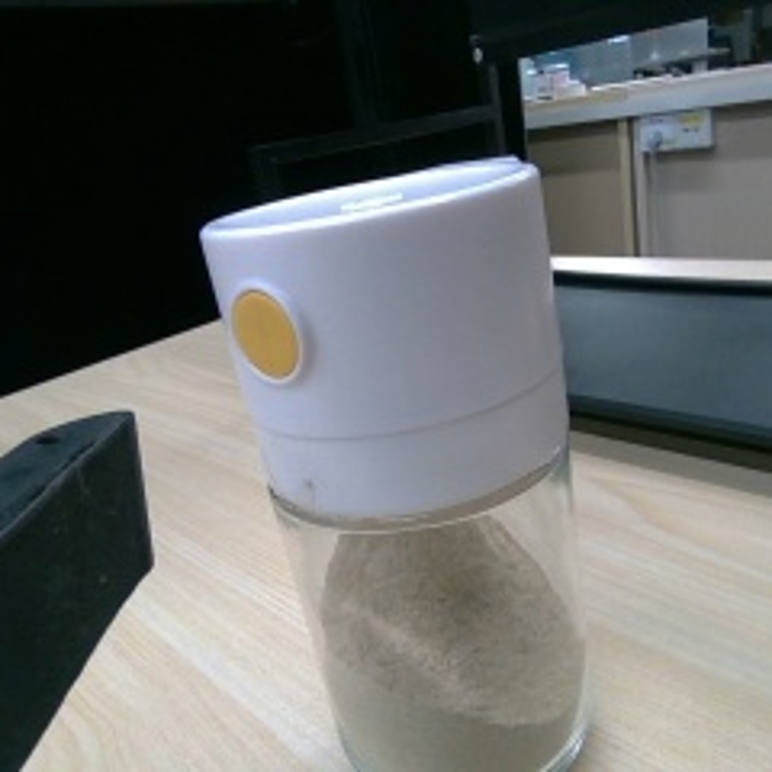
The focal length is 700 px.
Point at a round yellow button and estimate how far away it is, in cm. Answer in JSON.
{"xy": [265, 329], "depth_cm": 10.8}
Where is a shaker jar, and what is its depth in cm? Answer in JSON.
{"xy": [381, 278], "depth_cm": 10.1}
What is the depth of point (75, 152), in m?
1.259
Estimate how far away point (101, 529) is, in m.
0.082
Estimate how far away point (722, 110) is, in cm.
140.9
